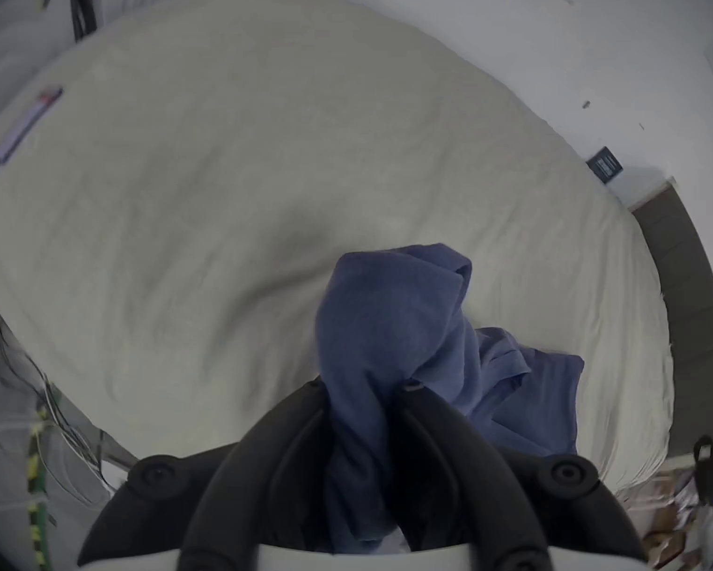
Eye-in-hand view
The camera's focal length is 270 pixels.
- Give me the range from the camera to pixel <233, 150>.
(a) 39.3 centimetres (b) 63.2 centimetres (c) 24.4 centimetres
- c
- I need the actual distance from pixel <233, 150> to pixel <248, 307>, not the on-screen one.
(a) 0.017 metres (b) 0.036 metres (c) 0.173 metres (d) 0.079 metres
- c
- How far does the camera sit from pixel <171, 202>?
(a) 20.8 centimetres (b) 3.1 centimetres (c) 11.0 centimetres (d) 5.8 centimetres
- a
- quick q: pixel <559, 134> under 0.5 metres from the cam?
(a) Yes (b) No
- b
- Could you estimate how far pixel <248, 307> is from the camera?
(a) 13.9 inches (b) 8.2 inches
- b
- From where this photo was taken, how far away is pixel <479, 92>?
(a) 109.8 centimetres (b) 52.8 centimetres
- b
